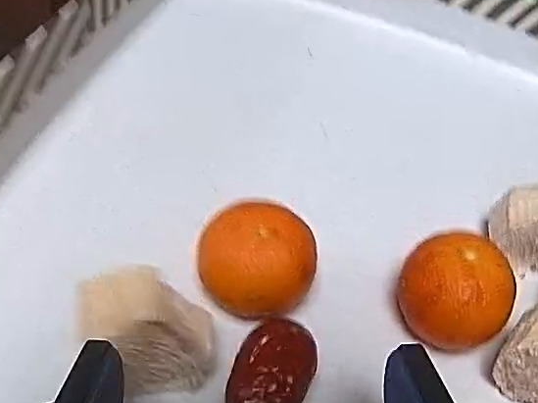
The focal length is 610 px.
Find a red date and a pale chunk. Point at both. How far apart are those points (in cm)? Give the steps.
Red date: pixel (269, 378), depth ≈ 13.1 cm
Pale chunk: pixel (145, 327), depth ≈ 12.6 cm
Gap in the image plane ≈ 2.9 cm
Depth gap = 13.1 − 12.6 = 0.5 cm
Total distance = √(gap in the image plane² + depth gap²) = √(2.9² + 0.5²) = 2.9 cm
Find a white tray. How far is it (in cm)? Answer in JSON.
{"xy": [357, 82], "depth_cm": 24.0}
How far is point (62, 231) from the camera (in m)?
0.169
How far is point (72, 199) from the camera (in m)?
0.178
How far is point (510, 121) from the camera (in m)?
0.239
